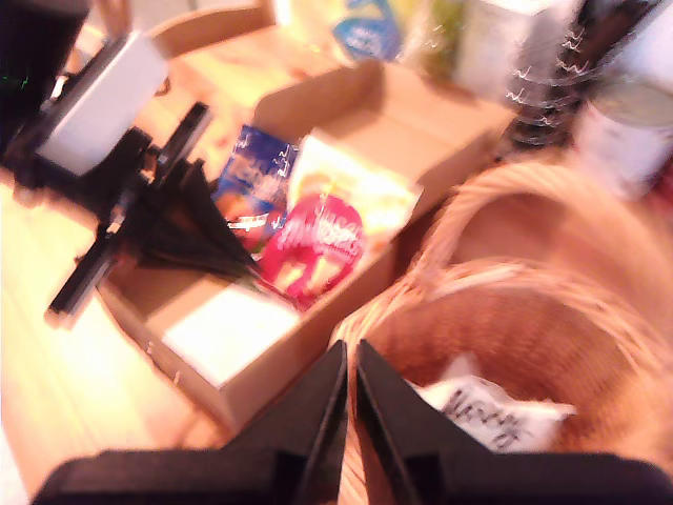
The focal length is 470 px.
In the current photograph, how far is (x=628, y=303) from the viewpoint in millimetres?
469

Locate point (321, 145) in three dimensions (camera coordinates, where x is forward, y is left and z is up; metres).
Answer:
(0.470, 0.022, 0.108)

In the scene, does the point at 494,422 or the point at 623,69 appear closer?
the point at 494,422

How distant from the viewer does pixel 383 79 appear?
62.3cm

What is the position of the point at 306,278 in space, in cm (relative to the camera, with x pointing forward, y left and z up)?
(42.9, 3.3, -2.1)

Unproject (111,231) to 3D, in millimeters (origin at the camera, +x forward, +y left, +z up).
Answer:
(268, 130, 13)

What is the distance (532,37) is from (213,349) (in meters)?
0.487

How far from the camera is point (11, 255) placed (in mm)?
513

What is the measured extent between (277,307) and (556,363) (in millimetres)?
247

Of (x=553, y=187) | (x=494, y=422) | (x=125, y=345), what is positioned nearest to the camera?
(x=553, y=187)

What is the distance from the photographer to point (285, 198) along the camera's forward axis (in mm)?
470

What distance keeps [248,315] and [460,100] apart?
37.0 centimetres

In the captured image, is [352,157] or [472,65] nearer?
[352,157]

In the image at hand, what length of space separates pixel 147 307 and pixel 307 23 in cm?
52.9

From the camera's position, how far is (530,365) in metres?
0.382

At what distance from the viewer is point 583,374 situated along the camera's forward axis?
1.146ft

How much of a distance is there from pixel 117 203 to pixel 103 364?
0.720ft

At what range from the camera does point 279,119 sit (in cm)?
51.6

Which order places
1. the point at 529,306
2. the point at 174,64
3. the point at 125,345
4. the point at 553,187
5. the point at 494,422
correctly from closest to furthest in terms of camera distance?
the point at 553,187 → the point at 494,422 → the point at 529,306 → the point at 125,345 → the point at 174,64

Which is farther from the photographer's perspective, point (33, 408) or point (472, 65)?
point (472, 65)

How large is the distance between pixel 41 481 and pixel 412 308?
0.995 ft

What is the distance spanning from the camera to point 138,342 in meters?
0.421

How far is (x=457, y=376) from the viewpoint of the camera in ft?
1.119
